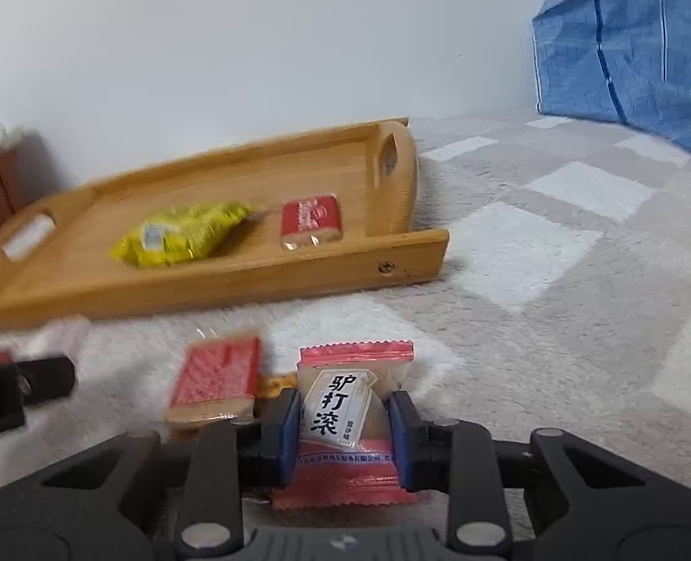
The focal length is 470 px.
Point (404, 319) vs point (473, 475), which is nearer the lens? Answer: point (473, 475)
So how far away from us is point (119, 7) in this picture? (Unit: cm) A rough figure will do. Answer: ~56 cm
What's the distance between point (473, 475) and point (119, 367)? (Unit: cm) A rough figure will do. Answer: ~21 cm
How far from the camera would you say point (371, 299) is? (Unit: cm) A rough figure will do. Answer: ~24 cm
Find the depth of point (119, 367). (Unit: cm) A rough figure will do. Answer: ~23 cm
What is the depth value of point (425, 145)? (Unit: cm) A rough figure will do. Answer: ~44 cm
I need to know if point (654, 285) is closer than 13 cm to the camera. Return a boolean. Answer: false
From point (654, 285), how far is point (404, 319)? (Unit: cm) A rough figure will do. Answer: ~14 cm
